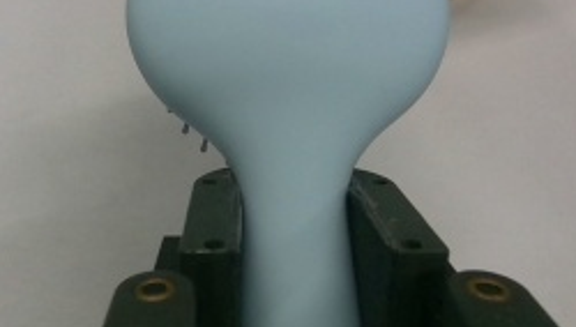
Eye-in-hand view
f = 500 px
> Need depth of the surface at (484,192) from the camera. Answer in millimeters.
It's roughly 209 millimetres from the lens.
> distance from the surface at (422,249) to the surface at (374,231), in millimeters?
Around 10 millimetres.
> whats closer to the camera the surface at (254,300) or the surface at (146,100)
The surface at (254,300) is the nearer one.
> How far off is the surface at (422,249) from whoever took this picture, in millimeters?
I'd say 75 millimetres.
> Please tell me the depth of the surface at (374,231) as seen from the camera. Answer in millimeters.
Around 83 millimetres.
> Looking at this photo, what's the depth of the surface at (406,54), in millimeters?
The surface at (406,54) sits about 96 millimetres away.
> How far back from the lens is the surface at (321,12), in millimeters?
Around 90 millimetres.
> How much distance lies between the surface at (406,54) and the surface at (484,192), point to point, in millimeters?
Best guess: 130 millimetres.
